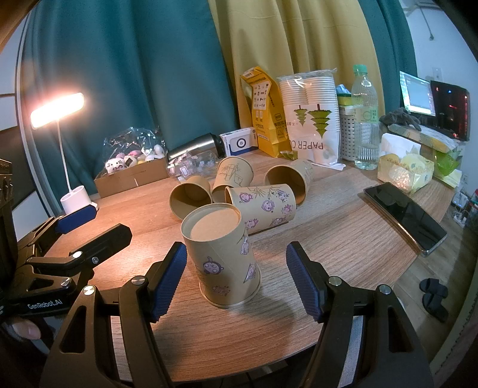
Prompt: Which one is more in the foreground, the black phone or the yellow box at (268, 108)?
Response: The black phone.

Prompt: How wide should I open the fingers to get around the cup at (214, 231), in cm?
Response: 4.9 centimeters.

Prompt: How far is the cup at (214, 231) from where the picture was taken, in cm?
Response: 14.5 centimeters.

